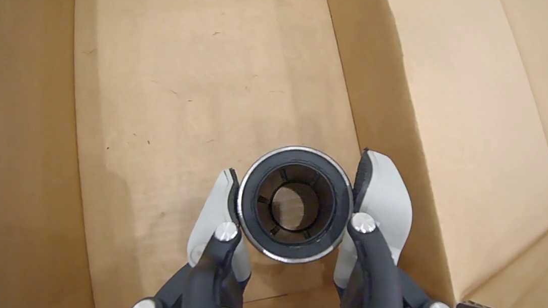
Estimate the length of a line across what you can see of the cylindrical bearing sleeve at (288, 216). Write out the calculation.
True size ≈ 5.0 cm
Edges: (273, 258), (315, 150)
Size in pixels = √((315 - 273)² + (258 - 150)²) = 116 px
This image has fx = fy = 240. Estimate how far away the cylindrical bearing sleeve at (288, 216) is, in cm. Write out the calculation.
Distance from the camera = focal length × true size / size in pixels = 240 × 5.0 / 116 = 10.3 cm
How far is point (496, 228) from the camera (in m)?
0.136
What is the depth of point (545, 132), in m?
0.219
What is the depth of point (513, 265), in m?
0.136
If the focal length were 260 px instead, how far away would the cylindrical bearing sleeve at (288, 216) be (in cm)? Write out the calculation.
Distance from the camera = focal length × true size / size in pixels = 260 × 5.0 / 116 = 11.2 cm
